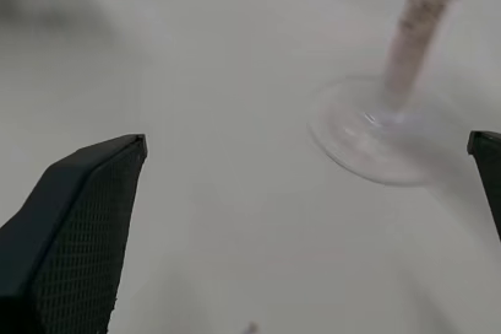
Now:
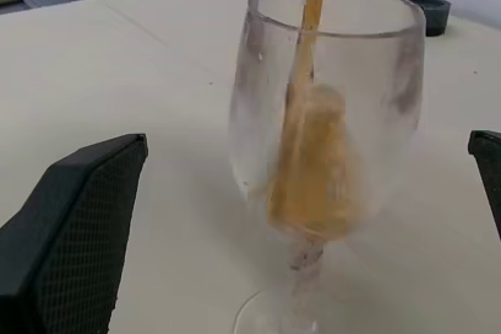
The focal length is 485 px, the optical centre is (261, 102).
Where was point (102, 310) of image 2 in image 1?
on the gripper
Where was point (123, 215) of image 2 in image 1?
on the gripper
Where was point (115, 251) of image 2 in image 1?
on the gripper
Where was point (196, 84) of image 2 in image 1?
out of view
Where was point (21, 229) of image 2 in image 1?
on the gripper
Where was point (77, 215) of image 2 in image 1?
on the gripper
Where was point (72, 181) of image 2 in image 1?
on the gripper
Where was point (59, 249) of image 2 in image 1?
on the gripper
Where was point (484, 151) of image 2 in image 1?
on the gripper
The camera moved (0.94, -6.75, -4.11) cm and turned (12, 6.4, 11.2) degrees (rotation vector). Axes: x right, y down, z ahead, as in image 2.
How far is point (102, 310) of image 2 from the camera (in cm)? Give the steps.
In image 1: it moves with the camera, so can't triangulate
Depth ≈ 7.6 cm
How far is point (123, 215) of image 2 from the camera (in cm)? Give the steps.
In image 1: it moves with the camera, so can't triangulate
Depth ≈ 8.7 cm
